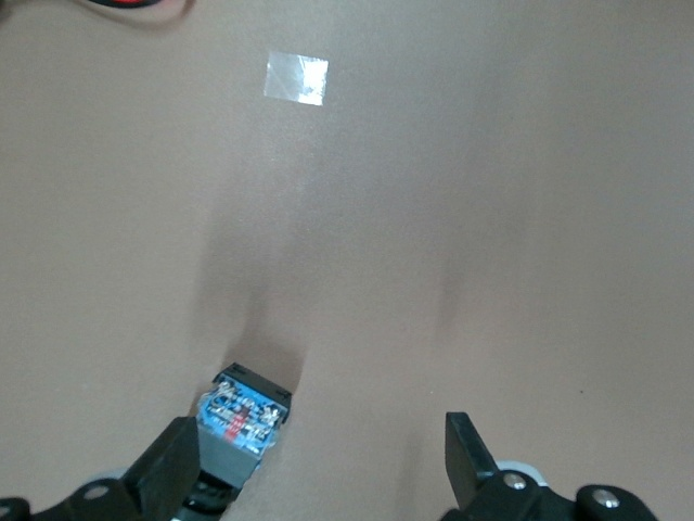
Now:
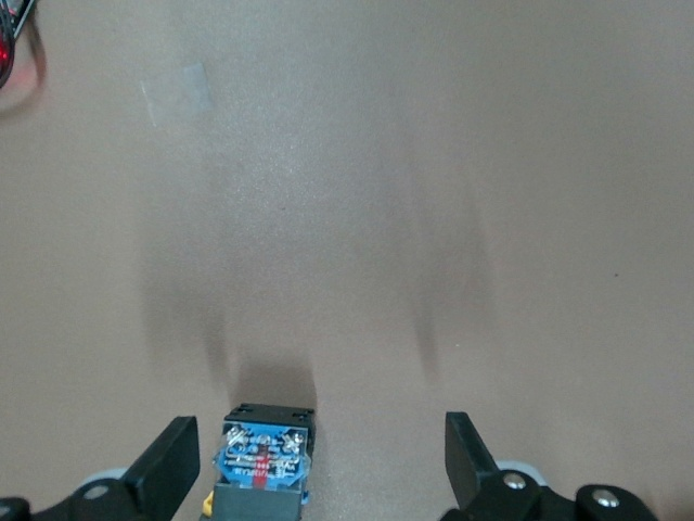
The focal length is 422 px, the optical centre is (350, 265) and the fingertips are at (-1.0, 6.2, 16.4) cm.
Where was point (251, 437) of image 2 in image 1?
[238, 397]
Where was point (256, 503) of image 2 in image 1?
[219, 452]
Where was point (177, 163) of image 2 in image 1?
[269, 135]
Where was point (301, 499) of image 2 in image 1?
[257, 465]
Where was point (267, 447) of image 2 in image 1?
[248, 411]
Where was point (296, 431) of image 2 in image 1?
[277, 407]
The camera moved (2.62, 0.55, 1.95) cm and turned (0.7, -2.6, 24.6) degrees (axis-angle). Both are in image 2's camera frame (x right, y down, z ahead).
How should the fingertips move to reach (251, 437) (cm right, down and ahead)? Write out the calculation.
In image 1: (238, 397)
Lens distortion: small
Without the rotation = (238, 397) rotated by (-0.7, 2.6, -24.6) degrees = (323, 432)
Shift in x = 323 − 251 = 72 px
Pixels from centre = 323 − 350 = -27 px
Depth = (focal length × move right − pixels from centre × move ahead) / shift = (422 × 2.62 − (-27) × 1.95) / 72 = (1105.64 − (-52.65)) / 72 = 1158.29 / 72 = 16.1 cm
Right of the camera = (x − centre x) × depth / focal length = (251 − 350) × 16.1 / 422 = -3.8 cm
Down from the camera = (y − centre y) × depth / focal length = (437 − 265) × 16.1 / 422 = 6.6 cm
Offset = (right, down, depth) − fingertips = (-3.8, 6.6, 16.1) − (-1.0, 6.2, 16.4) = (-2.8, 0.4, -0.3) cm
Between the fingers? maybe
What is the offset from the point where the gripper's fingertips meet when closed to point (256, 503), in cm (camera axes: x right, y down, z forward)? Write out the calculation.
In image 1: (219, 452)
Lens distortion: small
Without the rotation = (219, 452) rotated by (-0.7, 2.6, -24.6) degrees = (328, 490)
Shift in x = 328 − 256 = 72 px
Pixels from centre = 328 − 350 = -22 px
Depth = (focal length × move right − pixels from centre × move ahead) / shift = (422 × 2.62 − (-22) × 1.95) / 72 = (1105.64 − (-42.9)) / 72 = 1148.54 / 72 = 16.0 cm
Right of the camera = (x − centre x) × depth / focal length = (256 − 350) × 16.0 / 422 = -3.6 cm
Down from the camera = (y − centre y) × depth / focal length = (503 − 265) × 16.0 / 422 = 9.0 cm
Offset = (right, down, depth) − fingertips = (-3.6, 9.0, 16.0) − (-1.0, 6.2, 16.4) = (-2.6, 2.8, -0.4) cm
Between the fingers? no
